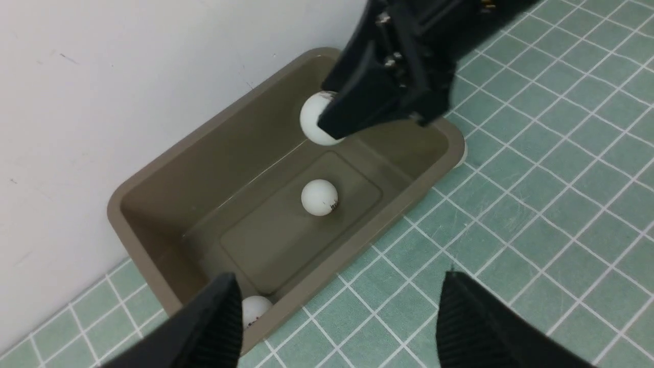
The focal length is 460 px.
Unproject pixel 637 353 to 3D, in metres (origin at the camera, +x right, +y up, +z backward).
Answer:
(0.262, -0.139, -0.390)

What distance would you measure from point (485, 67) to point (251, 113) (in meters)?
0.321

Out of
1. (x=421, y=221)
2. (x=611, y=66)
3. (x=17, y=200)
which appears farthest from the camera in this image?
(x=611, y=66)

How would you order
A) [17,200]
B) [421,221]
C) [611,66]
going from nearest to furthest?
[17,200]
[421,221]
[611,66]

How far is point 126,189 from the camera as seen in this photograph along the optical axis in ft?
1.476

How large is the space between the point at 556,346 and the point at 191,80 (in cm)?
44.0

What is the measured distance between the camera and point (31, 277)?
0.472 metres

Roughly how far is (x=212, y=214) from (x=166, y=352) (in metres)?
0.470

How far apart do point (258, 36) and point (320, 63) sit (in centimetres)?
8.1

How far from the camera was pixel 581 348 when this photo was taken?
0.399 metres

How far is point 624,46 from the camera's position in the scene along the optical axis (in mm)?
599

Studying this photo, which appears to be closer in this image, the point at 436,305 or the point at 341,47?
the point at 436,305

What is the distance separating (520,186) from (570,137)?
0.302 feet

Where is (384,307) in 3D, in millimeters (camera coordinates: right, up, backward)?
(54, -114, -446)

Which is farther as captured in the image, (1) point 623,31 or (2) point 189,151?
(1) point 623,31

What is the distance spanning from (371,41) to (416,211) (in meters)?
0.246

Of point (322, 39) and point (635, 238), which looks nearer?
point (635, 238)

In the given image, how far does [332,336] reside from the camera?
1.434 feet

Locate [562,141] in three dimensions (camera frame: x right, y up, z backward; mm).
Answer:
(266, 55, -527)

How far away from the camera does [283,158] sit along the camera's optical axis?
0.571 meters

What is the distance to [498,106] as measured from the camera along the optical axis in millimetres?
571

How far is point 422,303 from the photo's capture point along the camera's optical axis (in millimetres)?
443

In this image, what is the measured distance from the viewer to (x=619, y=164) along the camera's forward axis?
49.9 cm
